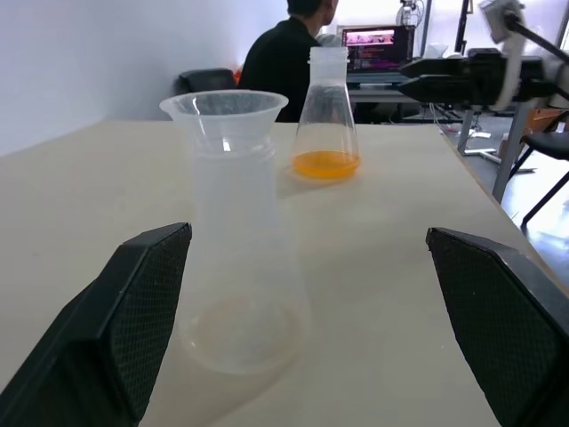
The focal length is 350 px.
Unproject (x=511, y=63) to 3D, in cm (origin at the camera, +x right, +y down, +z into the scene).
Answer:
(20.0, -13.4, 30.4)

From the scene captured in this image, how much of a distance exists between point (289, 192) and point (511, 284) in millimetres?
397

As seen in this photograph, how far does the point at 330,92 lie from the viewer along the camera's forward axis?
0.402 m

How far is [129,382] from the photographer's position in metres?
0.063

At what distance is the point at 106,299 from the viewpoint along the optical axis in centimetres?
6.1

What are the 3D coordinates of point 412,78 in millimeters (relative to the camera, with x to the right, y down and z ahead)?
(136, -146, 370)

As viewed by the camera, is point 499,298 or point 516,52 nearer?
point 499,298

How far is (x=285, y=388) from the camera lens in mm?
193

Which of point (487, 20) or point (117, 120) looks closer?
point (487, 20)

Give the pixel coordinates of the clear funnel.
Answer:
(224,108)

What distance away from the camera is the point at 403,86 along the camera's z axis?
35.3 centimetres

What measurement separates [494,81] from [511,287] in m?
0.323

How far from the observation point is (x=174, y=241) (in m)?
0.088

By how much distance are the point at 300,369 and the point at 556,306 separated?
167 millimetres

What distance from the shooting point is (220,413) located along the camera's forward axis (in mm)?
180

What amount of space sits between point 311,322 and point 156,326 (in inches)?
6.87

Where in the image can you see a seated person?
[289, 54]

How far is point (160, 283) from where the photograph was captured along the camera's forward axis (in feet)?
0.252
